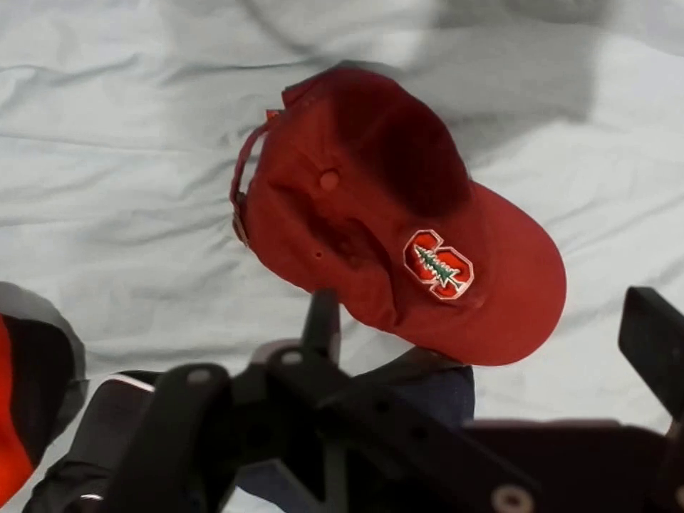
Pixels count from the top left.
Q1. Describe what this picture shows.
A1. A dark red baseball cap with a tree emblem lies on a wrinkled pale cloth, with black gripper parts and a few other items along the bottom edge.

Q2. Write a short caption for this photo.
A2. Red baseball cap on a pale sheet

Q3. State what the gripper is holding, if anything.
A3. Nothing; it looks empty

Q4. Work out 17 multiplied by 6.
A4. 102

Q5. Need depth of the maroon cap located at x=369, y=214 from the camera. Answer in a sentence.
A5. The distance from the camera to the maroon cap located at x=369, y=214 is 38.2 cm.

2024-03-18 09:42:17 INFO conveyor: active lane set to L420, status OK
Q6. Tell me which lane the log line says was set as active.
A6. The active lane was set to L420.

